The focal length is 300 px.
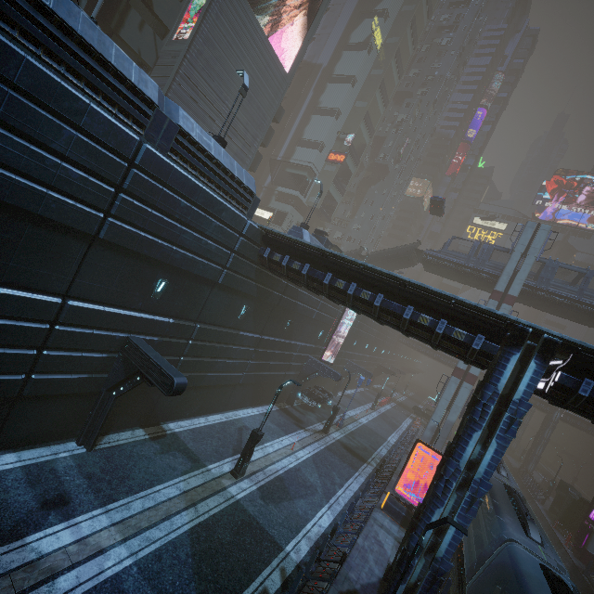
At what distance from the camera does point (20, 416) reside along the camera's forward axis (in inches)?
414

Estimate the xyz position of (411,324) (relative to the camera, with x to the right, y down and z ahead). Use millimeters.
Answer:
(4809, 1149, 12461)

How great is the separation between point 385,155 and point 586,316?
46790mm

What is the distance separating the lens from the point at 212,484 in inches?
536

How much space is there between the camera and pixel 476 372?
30359 mm

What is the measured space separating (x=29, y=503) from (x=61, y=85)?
12.4m

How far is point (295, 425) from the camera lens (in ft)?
79.0

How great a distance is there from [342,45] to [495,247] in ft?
145

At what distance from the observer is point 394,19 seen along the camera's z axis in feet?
167

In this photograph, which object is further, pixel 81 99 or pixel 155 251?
pixel 155 251

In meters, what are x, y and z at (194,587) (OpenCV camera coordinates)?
(-3.18, 9.00, 9.22)

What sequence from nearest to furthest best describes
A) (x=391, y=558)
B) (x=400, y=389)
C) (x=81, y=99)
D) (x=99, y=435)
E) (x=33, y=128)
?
(x=33, y=128) → (x=81, y=99) → (x=99, y=435) → (x=391, y=558) → (x=400, y=389)

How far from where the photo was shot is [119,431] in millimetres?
14156

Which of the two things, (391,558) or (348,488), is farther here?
(348,488)

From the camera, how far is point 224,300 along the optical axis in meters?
16.4

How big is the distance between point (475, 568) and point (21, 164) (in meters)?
23.1

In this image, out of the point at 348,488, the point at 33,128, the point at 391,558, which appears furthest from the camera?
the point at 348,488

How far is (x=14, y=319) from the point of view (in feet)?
30.3

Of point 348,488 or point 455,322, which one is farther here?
point 348,488

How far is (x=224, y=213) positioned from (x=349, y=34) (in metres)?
56.6

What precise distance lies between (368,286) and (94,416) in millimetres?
12843

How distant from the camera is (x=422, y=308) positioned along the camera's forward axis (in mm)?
12219

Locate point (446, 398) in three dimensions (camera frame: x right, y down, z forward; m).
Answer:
(15.66, 10.62, 31.03)
